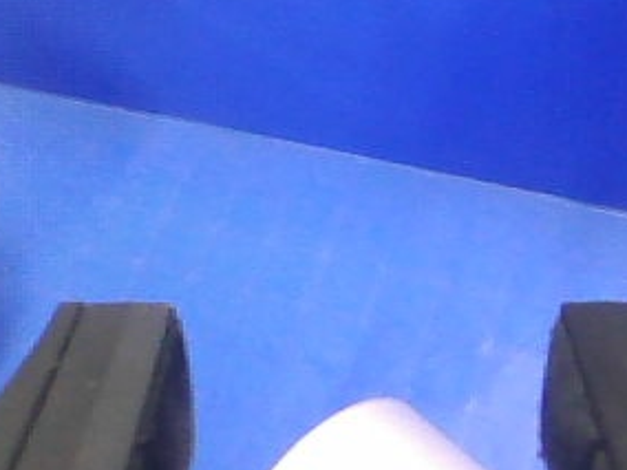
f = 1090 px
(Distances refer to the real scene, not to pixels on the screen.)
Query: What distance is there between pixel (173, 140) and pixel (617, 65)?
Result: The distance is about 180mm.
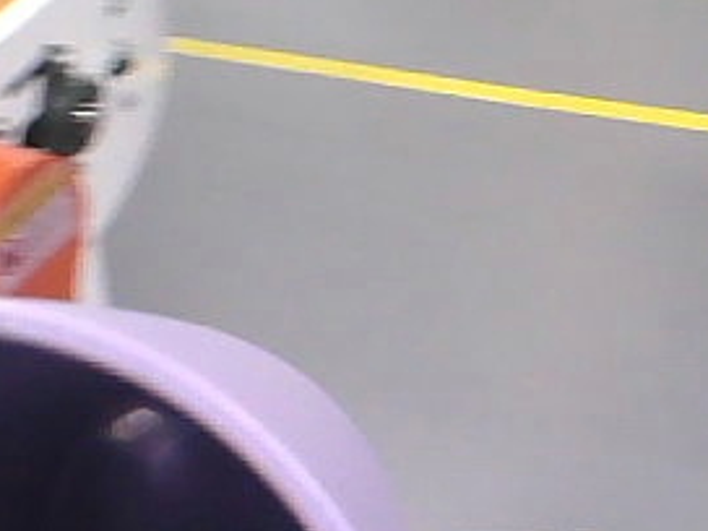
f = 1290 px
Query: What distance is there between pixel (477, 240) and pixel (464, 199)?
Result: The distance is about 115mm.
